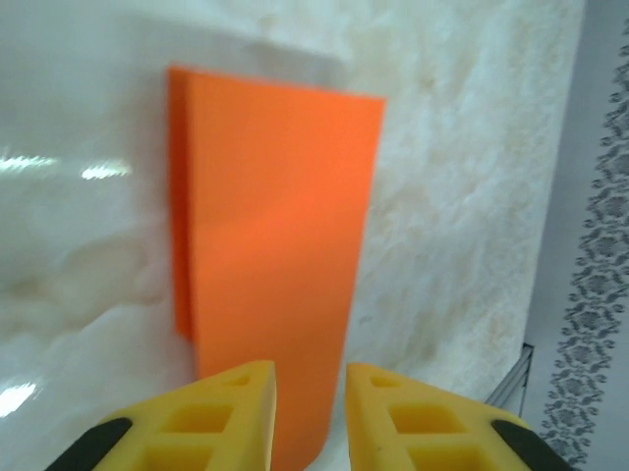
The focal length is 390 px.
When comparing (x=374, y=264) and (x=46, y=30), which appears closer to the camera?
(x=46, y=30)

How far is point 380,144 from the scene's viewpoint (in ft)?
0.710

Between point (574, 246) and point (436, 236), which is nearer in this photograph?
point (436, 236)

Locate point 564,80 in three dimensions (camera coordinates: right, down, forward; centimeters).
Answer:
(32.3, -19.9, 48.2)

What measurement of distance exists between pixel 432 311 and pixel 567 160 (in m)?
0.425

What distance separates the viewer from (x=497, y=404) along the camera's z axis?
1.808ft

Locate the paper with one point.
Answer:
(276,226)

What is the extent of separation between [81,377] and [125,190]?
6.2cm

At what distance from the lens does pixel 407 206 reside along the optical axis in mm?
252

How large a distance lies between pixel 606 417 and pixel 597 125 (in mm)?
457

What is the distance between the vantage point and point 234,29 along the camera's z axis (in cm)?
13.7

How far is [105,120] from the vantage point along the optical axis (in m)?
0.113

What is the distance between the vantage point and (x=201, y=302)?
138 millimetres

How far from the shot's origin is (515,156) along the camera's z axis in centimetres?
39.6

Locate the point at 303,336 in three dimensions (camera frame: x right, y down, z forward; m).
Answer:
(-0.002, 0.046, 0.184)

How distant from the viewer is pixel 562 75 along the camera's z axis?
0.469m

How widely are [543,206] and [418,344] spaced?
1.116 feet

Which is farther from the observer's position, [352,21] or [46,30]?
[352,21]
